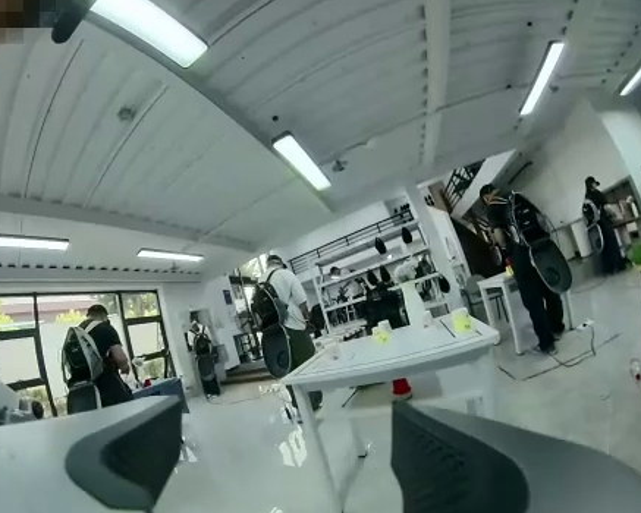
### How much is the distance from the yellow cup seen at 461,321 to the table seen at 402,348? A rough figure will do.
I'd say 0.2 m.

### dist point 436,170 to point 329,450? A rough figure will do.
It's about 4.4 m.

### How far does the camera sit from the yellow cup seen at 461,321? A rough figure will do.
0.7 m from the camera.

### depth of point 228,472
A rough figure will do.
That's 1.1 m.

### camera to point 478,268 distance pls
A rough figure will do.
It's about 5.7 m away.

### Would you say the table seen at 402,348 sits under 0.6 m away from the camera? Return a boolean.
False

### What's the distance from my viewpoint to point 126,144? A rough figure will do.
1.5 m, roughly.

### Along the camera's depth axis, how much farther is point 436,170 than point 329,450? A rough figure will do.
Looks like 2.6 m.

